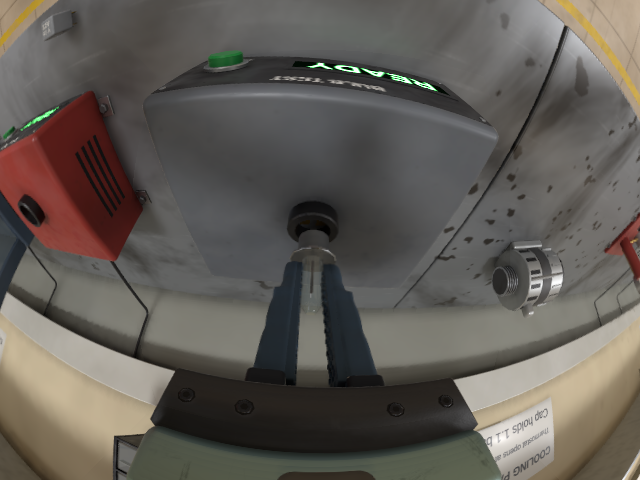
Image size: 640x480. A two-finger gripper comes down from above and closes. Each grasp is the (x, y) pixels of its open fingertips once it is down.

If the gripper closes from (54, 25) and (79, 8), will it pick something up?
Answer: Yes

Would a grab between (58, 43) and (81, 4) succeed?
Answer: Yes

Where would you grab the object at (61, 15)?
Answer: [[60, 41], [75, 0]]

